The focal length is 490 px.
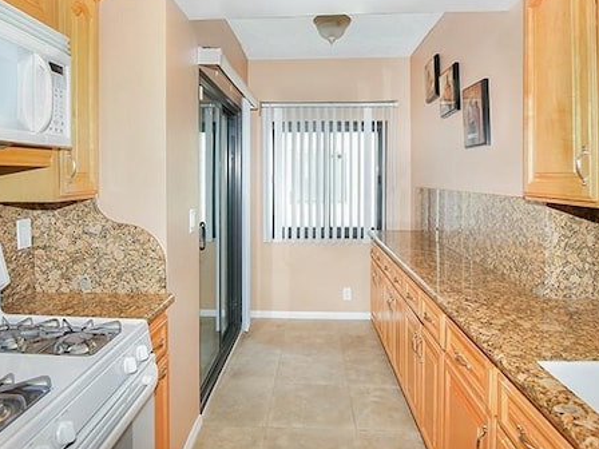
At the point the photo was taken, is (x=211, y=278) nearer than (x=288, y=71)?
Yes

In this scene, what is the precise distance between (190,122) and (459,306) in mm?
1623

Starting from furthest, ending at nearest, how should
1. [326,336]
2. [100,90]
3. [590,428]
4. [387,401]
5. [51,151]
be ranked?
[326,336] → [387,401] → [100,90] → [51,151] → [590,428]

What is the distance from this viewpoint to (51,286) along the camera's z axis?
222cm

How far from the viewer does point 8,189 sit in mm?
1886

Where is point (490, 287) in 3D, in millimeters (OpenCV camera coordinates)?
(894, 299, 2282)

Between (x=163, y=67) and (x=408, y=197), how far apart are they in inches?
130

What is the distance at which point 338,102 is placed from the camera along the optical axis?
482 centimetres

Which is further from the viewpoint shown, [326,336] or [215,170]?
[326,336]

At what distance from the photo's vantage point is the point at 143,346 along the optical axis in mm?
1704

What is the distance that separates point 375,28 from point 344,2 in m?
1.83

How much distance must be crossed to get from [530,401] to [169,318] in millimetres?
1508

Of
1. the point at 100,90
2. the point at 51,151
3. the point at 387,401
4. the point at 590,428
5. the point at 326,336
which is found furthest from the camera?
the point at 326,336

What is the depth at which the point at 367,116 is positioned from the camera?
15.7 ft

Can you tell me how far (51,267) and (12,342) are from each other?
0.74 m

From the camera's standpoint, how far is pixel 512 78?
2554 millimetres

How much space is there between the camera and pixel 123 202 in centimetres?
218

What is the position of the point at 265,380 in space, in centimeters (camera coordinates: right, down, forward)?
(-24, 111, 344)

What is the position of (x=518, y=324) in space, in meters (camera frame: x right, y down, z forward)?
(0.76, 0.35, 1.69)

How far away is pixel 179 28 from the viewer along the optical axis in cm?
234

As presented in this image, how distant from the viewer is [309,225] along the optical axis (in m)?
4.84

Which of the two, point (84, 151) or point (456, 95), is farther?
point (456, 95)

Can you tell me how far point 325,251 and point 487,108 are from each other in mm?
2426
